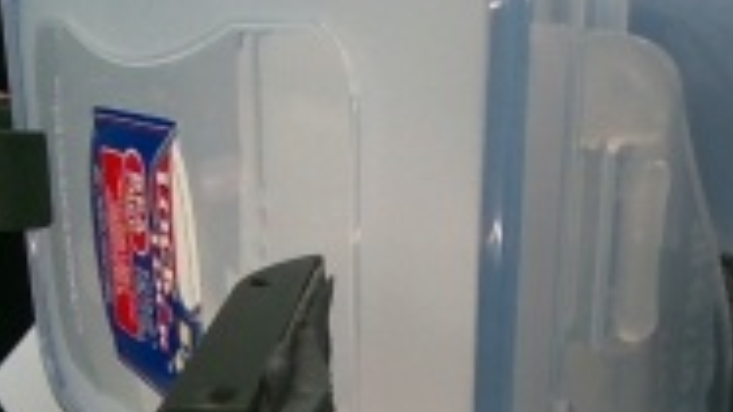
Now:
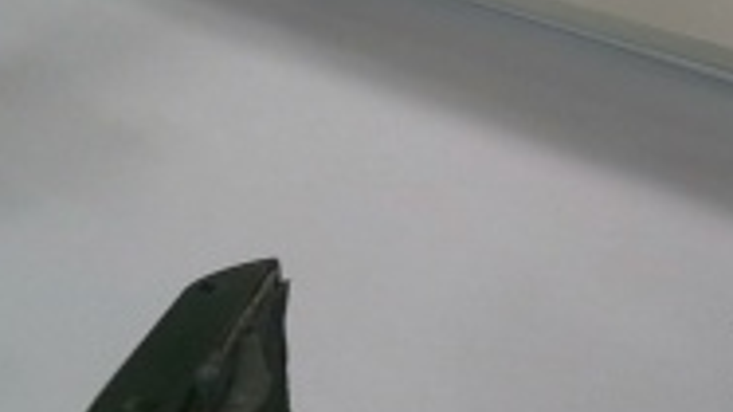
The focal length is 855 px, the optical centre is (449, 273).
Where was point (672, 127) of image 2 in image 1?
out of view
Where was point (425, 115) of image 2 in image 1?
out of view
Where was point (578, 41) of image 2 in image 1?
out of view
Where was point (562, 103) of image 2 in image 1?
out of view
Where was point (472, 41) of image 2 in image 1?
out of view
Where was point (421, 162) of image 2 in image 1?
out of view
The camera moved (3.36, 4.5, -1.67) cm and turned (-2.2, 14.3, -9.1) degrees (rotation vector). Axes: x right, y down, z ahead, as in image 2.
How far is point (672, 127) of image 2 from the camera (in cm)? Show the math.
In image 1: out of view, so can't triangulate
Depth by eye ≈ 27.7 cm
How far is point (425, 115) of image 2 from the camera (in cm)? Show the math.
In image 1: out of view, so can't triangulate
Depth by eye ≈ 31.3 cm
